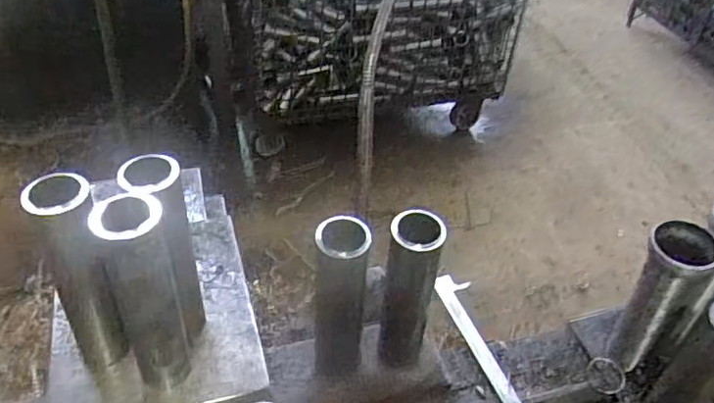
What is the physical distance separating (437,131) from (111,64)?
3.908 feet

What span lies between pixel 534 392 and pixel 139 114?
6.280ft

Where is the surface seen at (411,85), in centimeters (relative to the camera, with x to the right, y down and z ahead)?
(19.0, -40.2, 207.4)

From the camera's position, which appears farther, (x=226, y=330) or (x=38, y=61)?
(x=38, y=61)

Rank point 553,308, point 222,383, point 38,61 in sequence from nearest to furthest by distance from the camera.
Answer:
point 222,383 → point 553,308 → point 38,61

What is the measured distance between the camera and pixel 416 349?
1.999ft

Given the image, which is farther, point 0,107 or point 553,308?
point 0,107

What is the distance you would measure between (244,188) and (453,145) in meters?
0.823

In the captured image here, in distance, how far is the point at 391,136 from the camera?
212.0 cm

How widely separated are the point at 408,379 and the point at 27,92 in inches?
79.55

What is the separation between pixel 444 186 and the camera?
7.234 ft

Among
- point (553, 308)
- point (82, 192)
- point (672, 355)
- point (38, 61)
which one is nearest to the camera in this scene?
point (82, 192)

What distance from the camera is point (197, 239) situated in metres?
0.651

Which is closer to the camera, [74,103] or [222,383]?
[222,383]

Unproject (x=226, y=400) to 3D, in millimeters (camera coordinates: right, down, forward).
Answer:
(-111, 169, 519)

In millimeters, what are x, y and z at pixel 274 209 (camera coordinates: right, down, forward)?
(-280, 26, 2043)

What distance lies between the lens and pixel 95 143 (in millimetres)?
2133

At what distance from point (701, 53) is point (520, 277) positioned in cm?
137.4

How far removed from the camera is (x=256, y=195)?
2.121 m

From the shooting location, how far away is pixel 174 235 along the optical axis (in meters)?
0.461

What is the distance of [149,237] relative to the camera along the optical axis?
417 mm

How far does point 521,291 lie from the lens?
1.839m

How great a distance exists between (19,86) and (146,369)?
1973 millimetres
